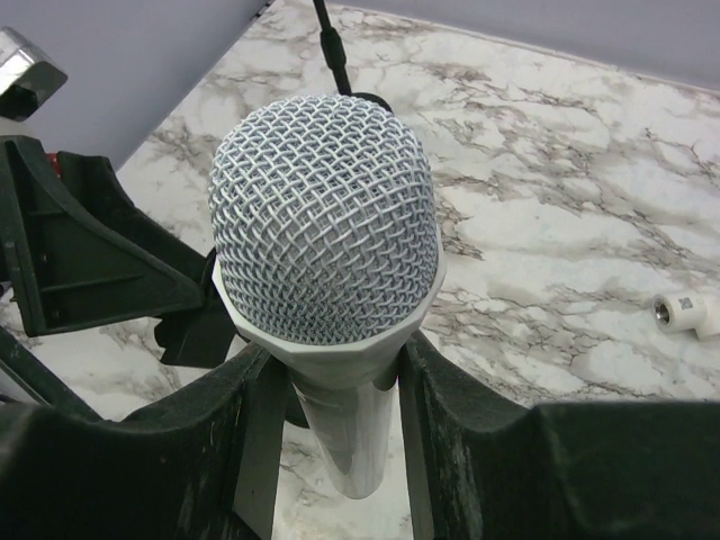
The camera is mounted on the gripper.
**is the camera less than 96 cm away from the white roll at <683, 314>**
Yes

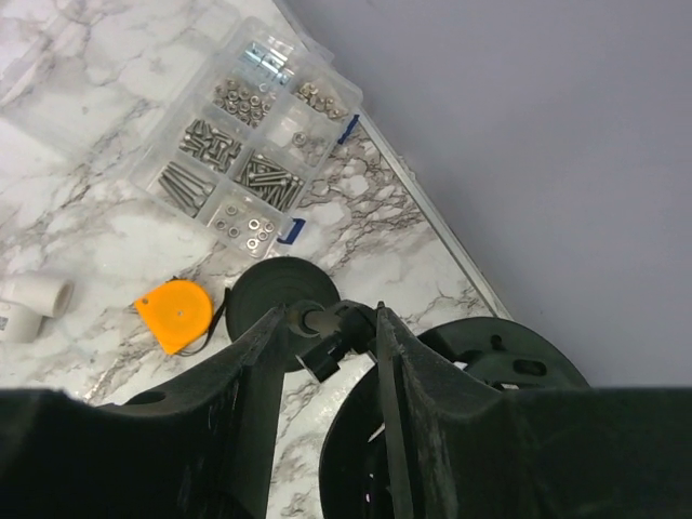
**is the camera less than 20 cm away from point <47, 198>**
No

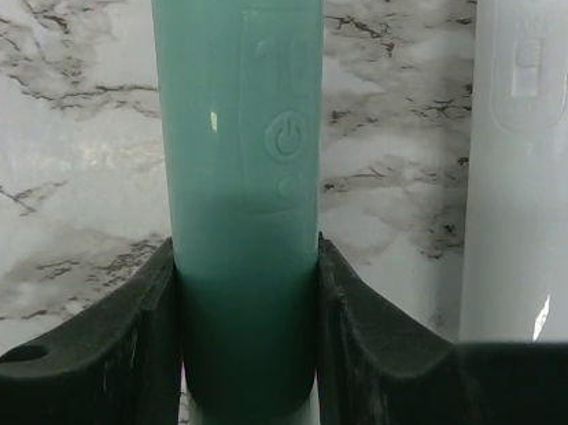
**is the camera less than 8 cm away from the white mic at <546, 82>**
No

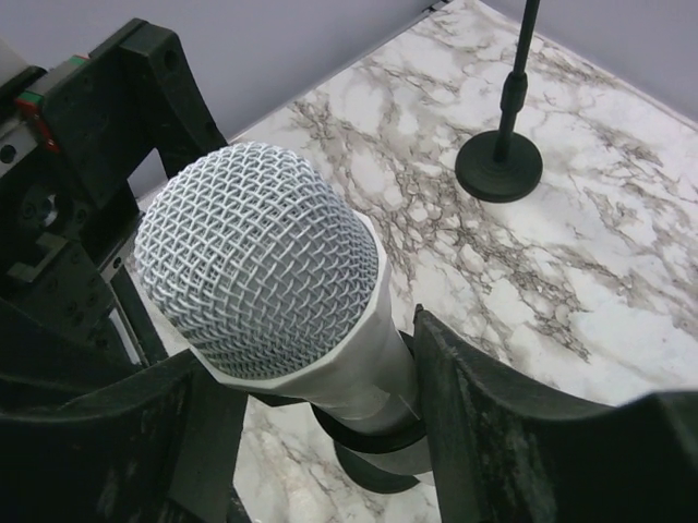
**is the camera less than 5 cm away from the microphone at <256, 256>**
No

